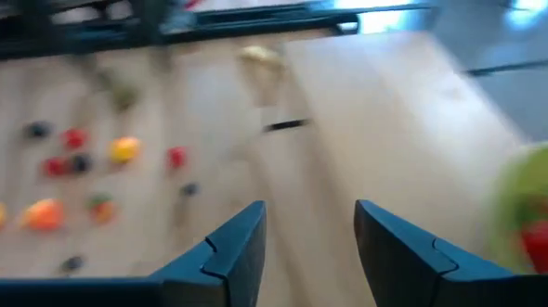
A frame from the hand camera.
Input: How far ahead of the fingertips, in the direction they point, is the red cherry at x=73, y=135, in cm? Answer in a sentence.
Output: Counting only the direction the gripper points, the red cherry at x=73, y=135 is ahead of the jaw tips by 30.2cm.
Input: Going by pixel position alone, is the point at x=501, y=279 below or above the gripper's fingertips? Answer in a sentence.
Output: In the image, the point at x=501, y=279 is below the gripper's fingertips.
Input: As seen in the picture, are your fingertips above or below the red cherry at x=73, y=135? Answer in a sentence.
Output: In the picture, the fingertips are below the red cherry at x=73, y=135.
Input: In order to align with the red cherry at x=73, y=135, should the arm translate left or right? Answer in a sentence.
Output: Relative to the gripper, the red cherry at x=73, y=135 is on the left.
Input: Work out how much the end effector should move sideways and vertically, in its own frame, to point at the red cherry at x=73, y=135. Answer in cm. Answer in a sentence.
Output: To center the red cherry at x=73, y=135 on the tool axis, the gripper moves 30.3cm left and 5.1cm down.
